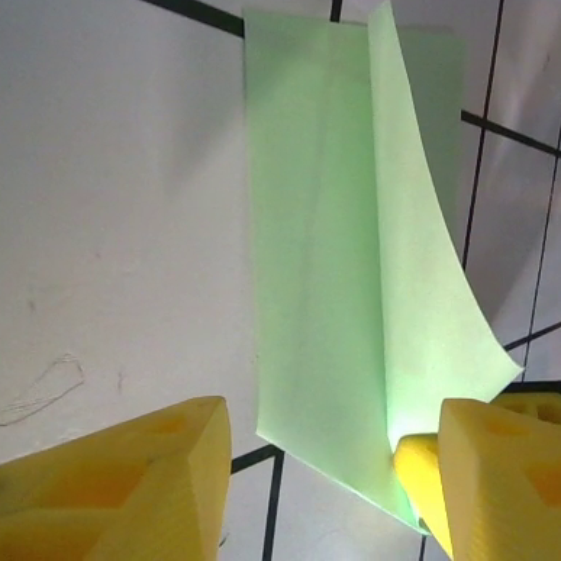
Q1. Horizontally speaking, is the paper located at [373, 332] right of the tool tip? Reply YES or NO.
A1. YES

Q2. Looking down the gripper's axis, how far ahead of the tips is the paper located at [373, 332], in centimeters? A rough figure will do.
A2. For the fingertips to be even with the paper located at [373, 332], the arm must advance 8 cm.

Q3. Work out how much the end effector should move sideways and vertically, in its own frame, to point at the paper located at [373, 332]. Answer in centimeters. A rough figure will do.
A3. To center the paper located at [373, 332] on the tool axis, the gripper moves 1 cm right and 4 cm down.

